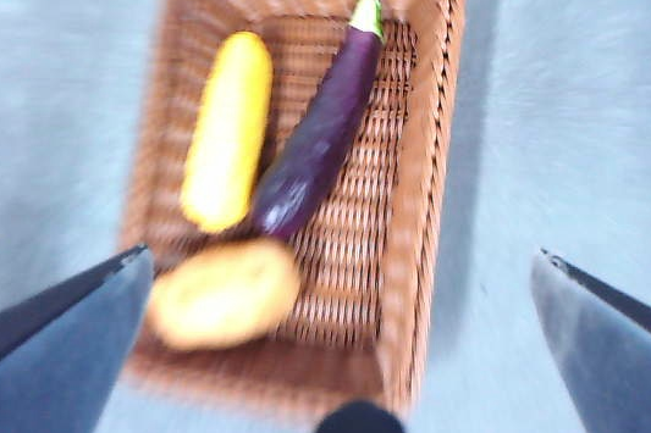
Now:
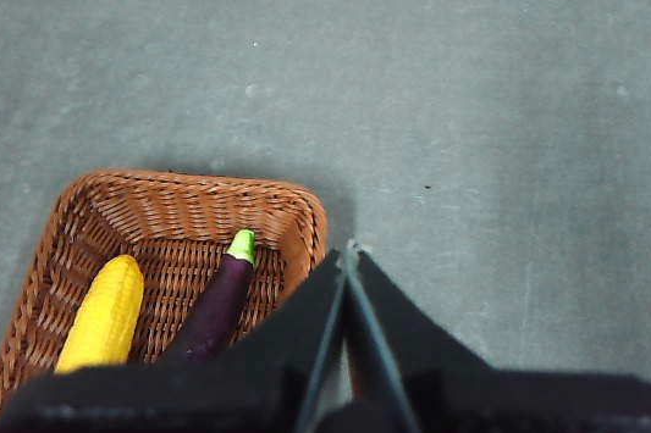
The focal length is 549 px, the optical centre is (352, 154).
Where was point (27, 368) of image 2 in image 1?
[169, 145]
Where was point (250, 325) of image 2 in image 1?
[382, 103]
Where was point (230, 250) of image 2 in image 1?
[354, 22]
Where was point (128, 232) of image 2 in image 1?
[246, 7]
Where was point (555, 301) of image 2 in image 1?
out of view
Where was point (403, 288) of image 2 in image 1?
[559, 60]
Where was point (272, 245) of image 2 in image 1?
[401, 17]
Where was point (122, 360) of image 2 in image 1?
[258, 137]
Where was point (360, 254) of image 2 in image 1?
on the gripper
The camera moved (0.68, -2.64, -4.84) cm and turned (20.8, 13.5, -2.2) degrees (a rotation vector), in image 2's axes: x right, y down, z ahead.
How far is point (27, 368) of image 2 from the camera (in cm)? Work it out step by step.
Match in image 1: (169, 145)
Lens distortion: small
With the camera's turn undone = (169, 145) rotated by (-20.8, -13.5, 2.2) degrees = (-14, 354)
Disparity in x = -14 - 27 = -41 px
Pixels from centre = -14 - 352 = -366 px
Depth = (focal length · move right - pixels from centre · move ahead) / disparity = (549 · 0.68 - (-366) · (-4.84)) / (-41) = (373.32 - 1771.44) / (-41) = -1398.12 / (-41) = 34.1 cm
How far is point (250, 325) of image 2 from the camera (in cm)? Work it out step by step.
Match in image 1: (382, 103)
Lens distortion: small
With the camera's turn undone = (382, 103) rotated by (-20.8, -13.5, 2.2) degrees = (247, 307)
Disparity in y = 307 - 325 = -18 px
Pixels from centre = 307 - 154 = 153 px
Depth = (focal length · move down - pixels from centre · move ahead) / disparity = (549 · (-2.64) - 153 · (-4.84)) / (-18) = (-1449.36 - (-740.52)) / (-18) = -708.84 / (-18) = 39.4 cm
